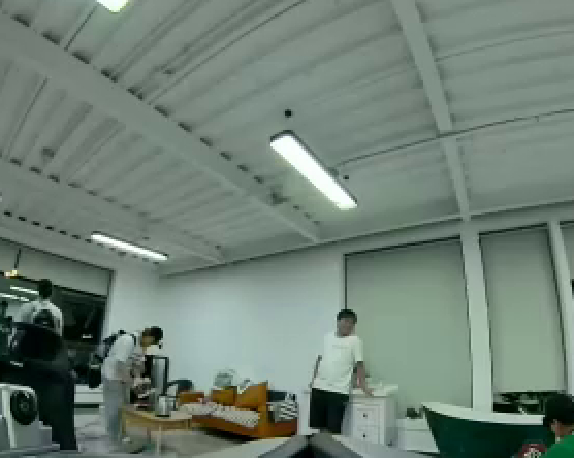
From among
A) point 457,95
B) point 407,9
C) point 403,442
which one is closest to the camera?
point 407,9

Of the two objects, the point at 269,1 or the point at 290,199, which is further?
the point at 290,199

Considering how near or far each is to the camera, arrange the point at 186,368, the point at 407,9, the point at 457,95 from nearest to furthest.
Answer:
the point at 407,9 → the point at 457,95 → the point at 186,368

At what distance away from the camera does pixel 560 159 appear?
8.000ft

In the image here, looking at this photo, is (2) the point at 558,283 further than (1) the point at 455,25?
Yes

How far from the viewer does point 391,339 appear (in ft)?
11.527

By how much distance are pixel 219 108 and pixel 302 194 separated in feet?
4.900

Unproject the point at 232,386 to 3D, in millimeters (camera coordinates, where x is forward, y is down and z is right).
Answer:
(4203, 2307, -845)

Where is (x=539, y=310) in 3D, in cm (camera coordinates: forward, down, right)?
(270.5, 80.3, 276.3)

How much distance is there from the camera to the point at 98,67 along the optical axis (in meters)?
2.024

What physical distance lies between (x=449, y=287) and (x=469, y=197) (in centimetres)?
110.2

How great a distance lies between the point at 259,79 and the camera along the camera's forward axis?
218.0cm

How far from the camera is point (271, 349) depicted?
4316 mm

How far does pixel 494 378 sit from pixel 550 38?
317.7 centimetres

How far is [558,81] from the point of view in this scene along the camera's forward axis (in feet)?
5.695

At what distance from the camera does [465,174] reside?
2.950 meters

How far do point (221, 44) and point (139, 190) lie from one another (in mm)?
2366

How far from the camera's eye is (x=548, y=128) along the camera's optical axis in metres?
2.149

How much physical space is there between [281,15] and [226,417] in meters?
4.110

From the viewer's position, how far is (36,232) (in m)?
4.717

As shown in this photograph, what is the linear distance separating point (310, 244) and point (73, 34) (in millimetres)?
3533

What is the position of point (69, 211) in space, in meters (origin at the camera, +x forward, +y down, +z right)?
(4.212, -0.349, -3.219)
